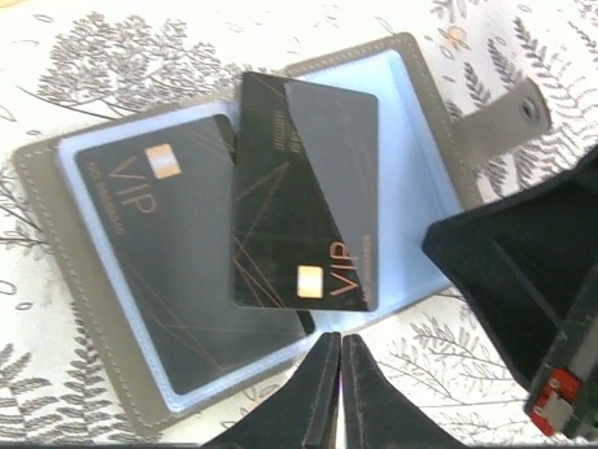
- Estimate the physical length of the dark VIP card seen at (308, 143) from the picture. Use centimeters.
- It's 8.3 cm long.
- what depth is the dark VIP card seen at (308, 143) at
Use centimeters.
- 20.3 cm or so.
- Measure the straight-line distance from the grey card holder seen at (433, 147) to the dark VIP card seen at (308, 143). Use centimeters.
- Close to 5.3 cm.
